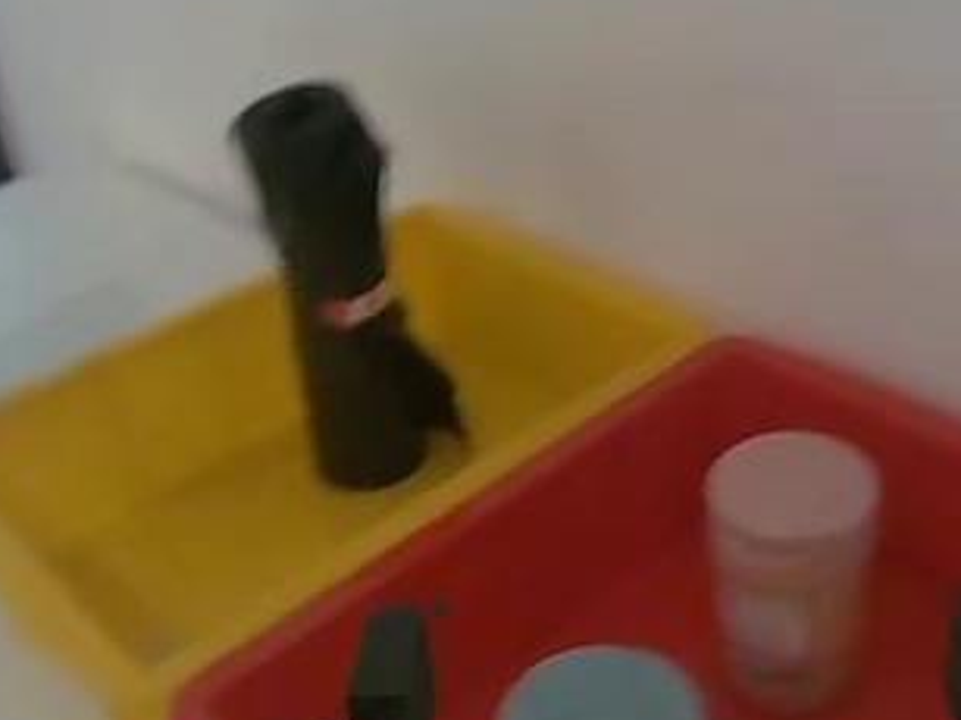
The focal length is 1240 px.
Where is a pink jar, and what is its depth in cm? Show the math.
Pixel: (793, 499)
Edge pixels: (791, 433), (791, 712)
Size in the image = 712 − 433 = 279 px
Real size ≈ 8.9 cm
Depth = focal length × real size / size in the image = 1240 × 8.9 / 279 = 39.6 cm
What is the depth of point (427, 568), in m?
0.371
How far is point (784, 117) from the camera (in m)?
0.431
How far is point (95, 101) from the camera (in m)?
0.780
